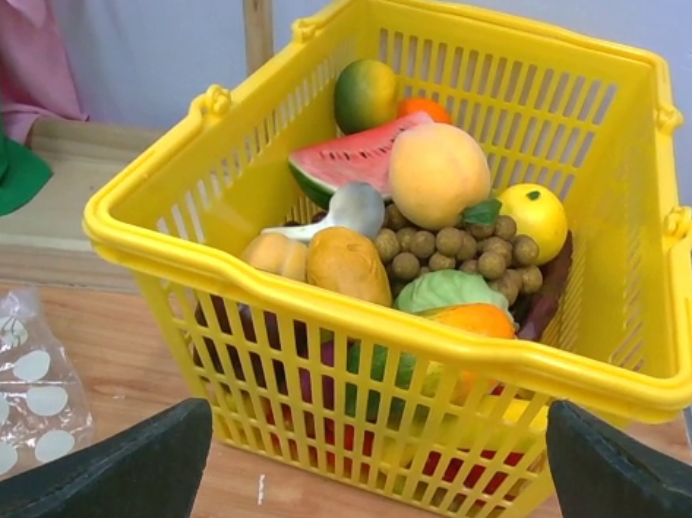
By how much should the gripper move forward to bring its tips level with the yellow round fruit at column 537, row 211?
35.6 cm.
The yellow round fruit at column 537, row 211 sits on which side of the fingers, left or right?
Right.
